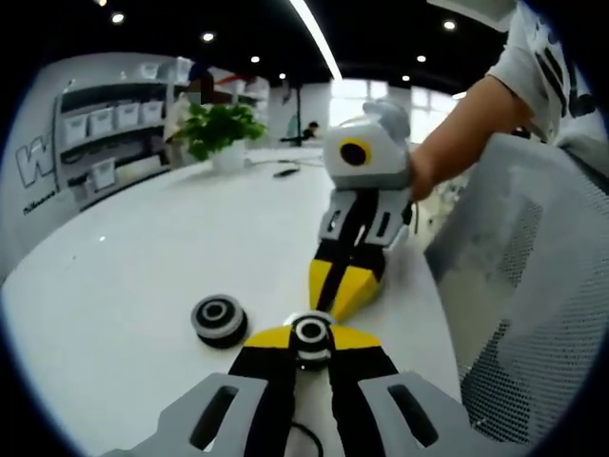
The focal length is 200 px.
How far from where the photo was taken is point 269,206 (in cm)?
38.1

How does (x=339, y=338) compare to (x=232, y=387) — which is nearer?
(x=232, y=387)

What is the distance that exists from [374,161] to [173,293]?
225 millimetres

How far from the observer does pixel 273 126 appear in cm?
465.2

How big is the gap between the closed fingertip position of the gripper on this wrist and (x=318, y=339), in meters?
0.009

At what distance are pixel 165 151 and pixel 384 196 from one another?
119.80 inches

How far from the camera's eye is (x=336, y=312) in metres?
0.139

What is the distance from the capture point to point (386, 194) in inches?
6.67

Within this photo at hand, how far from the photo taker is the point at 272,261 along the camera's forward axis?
0.223m

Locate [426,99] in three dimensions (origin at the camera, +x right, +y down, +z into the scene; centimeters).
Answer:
(302.8, -343.2, 363.9)

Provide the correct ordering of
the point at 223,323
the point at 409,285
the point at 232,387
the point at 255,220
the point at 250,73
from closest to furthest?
the point at 232,387, the point at 223,323, the point at 409,285, the point at 255,220, the point at 250,73

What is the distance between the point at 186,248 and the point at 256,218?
0.127 metres

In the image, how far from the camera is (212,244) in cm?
25.6

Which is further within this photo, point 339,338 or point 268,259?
point 268,259

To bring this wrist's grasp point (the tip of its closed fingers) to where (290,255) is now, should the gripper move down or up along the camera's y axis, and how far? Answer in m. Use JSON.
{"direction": "up", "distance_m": 0.034}

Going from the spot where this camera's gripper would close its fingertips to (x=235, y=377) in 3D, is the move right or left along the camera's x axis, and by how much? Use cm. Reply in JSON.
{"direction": "left", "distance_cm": 2.9}

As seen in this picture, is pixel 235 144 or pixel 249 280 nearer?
pixel 249 280

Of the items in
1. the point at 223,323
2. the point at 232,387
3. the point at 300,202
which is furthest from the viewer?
the point at 300,202

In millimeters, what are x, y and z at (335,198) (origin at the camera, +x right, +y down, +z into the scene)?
(28, -36, 201)

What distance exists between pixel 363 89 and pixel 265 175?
5031mm

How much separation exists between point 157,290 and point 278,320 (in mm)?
140

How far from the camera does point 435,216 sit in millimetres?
2201

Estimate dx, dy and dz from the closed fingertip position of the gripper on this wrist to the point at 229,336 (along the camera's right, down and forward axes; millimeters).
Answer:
(-59, 14, 6)

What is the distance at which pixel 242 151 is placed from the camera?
2.393ft

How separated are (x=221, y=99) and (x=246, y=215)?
3.624m

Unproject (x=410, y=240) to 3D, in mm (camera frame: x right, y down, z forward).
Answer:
(146, 9, 261)

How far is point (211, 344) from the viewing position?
0.119 metres
